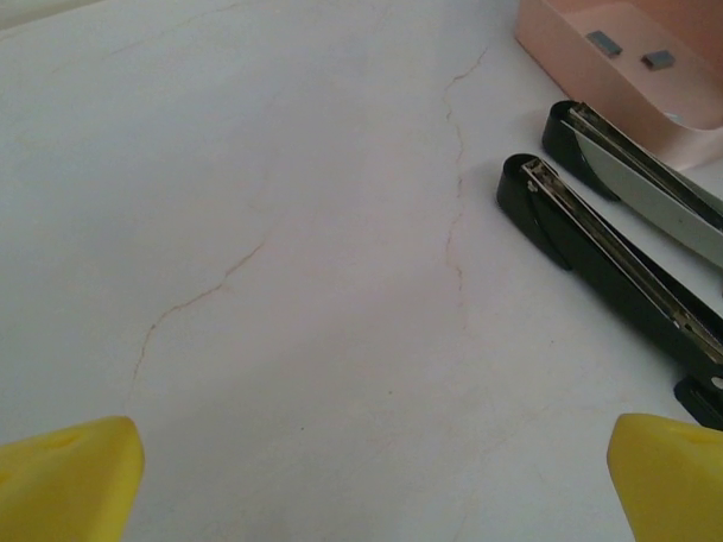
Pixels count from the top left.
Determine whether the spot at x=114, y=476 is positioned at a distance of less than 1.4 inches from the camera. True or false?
False.

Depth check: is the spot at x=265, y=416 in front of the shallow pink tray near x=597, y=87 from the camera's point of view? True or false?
True.

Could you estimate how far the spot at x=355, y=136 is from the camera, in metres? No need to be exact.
0.30 metres.

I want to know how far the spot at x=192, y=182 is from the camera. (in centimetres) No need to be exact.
28 centimetres.

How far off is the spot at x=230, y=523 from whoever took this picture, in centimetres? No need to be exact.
19 centimetres.

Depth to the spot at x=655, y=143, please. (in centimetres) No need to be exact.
27 centimetres.

